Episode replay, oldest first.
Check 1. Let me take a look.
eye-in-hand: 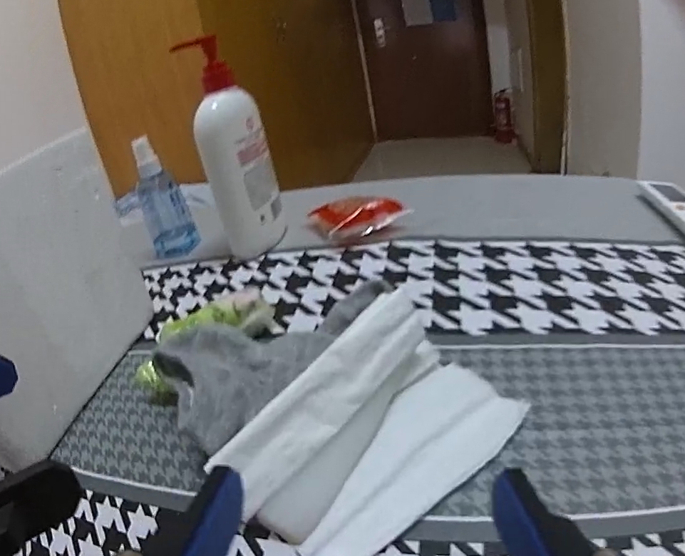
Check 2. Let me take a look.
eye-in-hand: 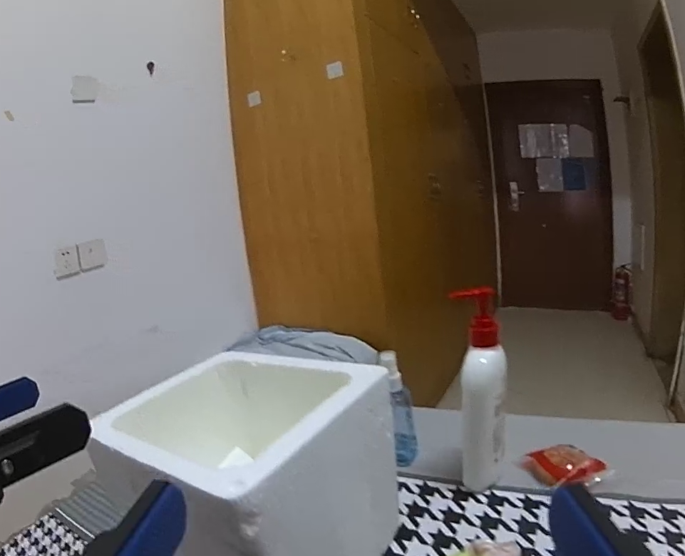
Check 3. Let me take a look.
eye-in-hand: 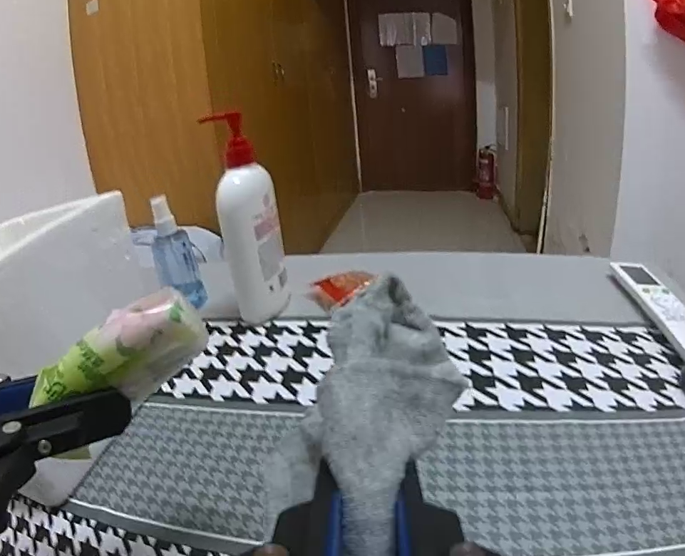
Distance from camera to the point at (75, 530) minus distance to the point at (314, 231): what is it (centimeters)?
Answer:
-239 centimeters.
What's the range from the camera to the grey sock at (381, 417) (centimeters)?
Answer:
11 centimeters.
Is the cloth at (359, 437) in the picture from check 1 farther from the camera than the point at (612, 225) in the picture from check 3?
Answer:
Nope.
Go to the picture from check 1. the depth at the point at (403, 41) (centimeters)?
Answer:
330 centimeters.
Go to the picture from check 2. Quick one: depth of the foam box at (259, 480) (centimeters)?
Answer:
20 centimeters.
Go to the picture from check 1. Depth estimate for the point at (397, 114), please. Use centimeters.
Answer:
365 centimeters.
